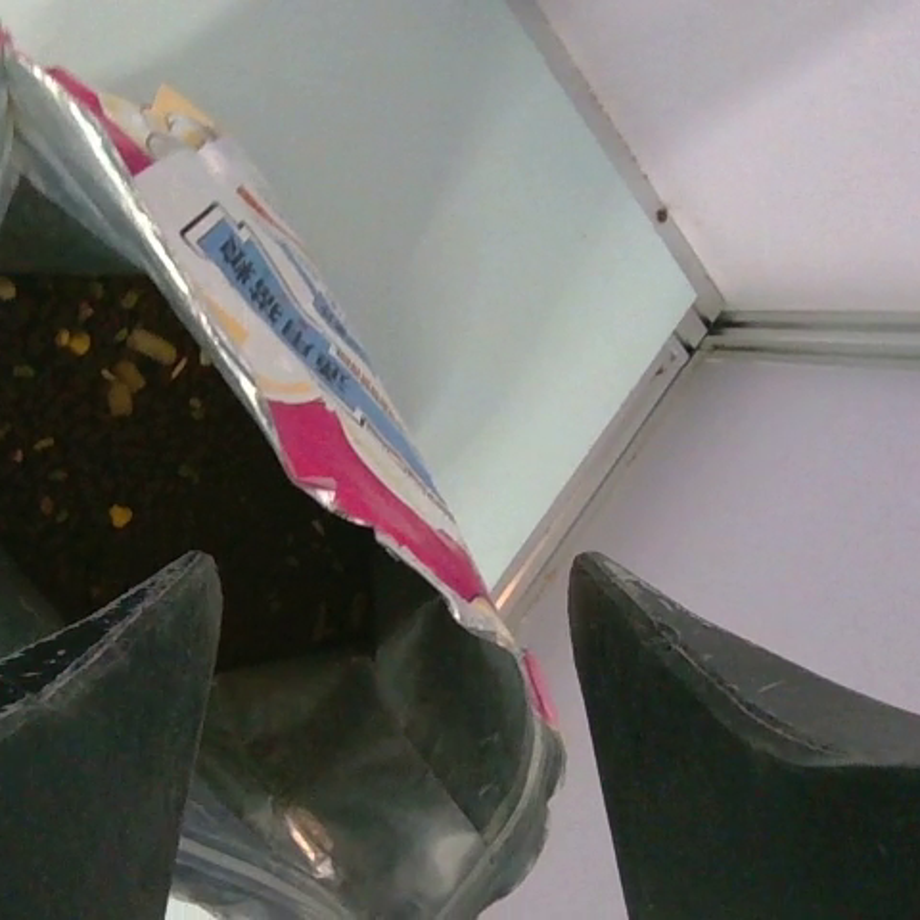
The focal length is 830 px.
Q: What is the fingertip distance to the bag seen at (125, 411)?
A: Estimated at 241 mm.
